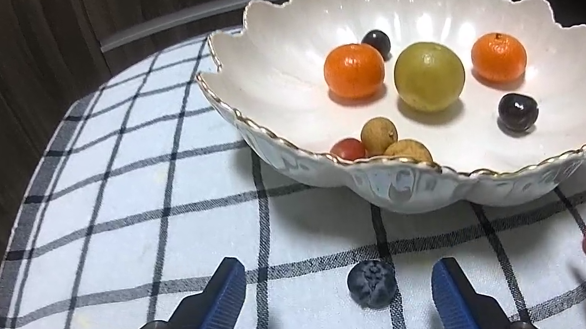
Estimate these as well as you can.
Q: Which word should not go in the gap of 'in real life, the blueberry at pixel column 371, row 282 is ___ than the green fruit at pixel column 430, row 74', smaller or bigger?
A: bigger
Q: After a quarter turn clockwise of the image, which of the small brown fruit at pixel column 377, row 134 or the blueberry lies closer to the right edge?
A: the small brown fruit
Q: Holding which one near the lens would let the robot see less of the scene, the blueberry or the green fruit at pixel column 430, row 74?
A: the green fruit
